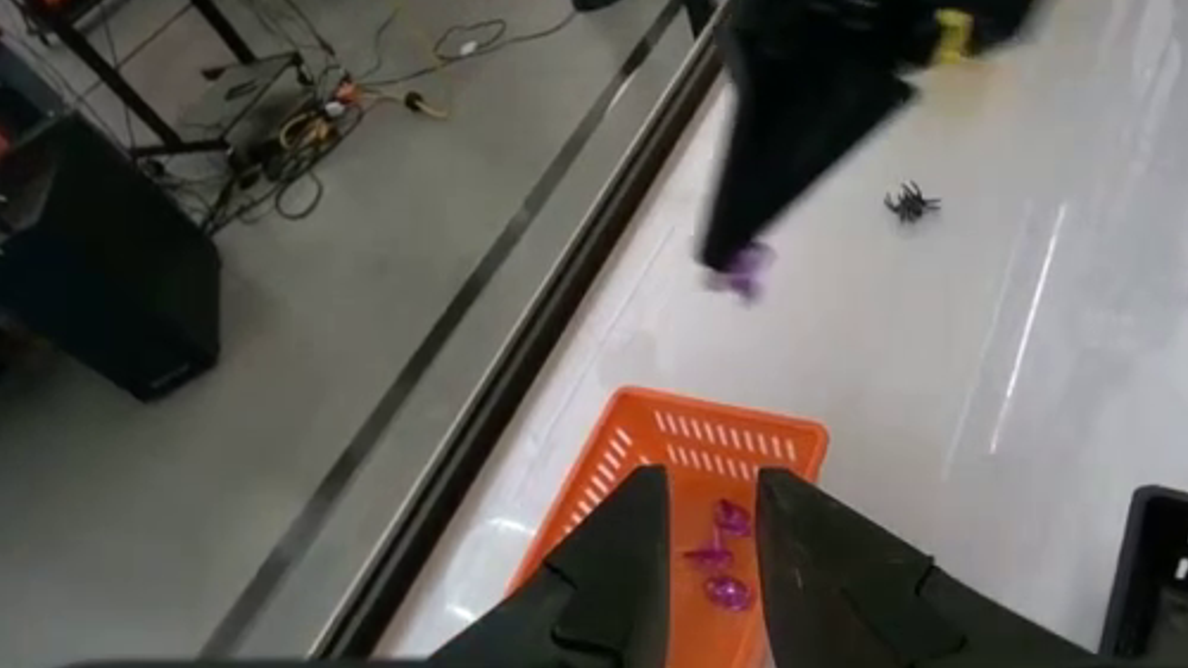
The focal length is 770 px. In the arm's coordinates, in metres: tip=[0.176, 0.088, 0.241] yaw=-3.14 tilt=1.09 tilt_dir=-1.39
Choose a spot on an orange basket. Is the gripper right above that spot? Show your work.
Orange basket: at (713, 440)
Spot straight below the gripper: below the picture
Gap right in the picture ≈ -0.048 m
Gap up in the picture ≈ 0.163 m
Picture right, in the arm's axes = (cos(yaw), sin(yaw)) = (cos(-3.14), sin(-3.14)) = (-1.000, -0.002)
Picture up, in the arm's axes = (-sin(yaw), cos(yaw)) = (0.002, -1.000)
Move = gap right × picture right + gap up × picture up = -0.048 × (-1.000, -0.002) + 0.163 × (0.002, -1.000) = (0.048, -0.163) m
Target = tip + move = (0.176, 0.088) + (0.048, -0.163) = (0.224, -0.075) m
Length of the move = √(0.048² + (-0.163)²) = 0.170 m
Lined up (within 0.02 m)? 0.170 ≥ 0.02, so no
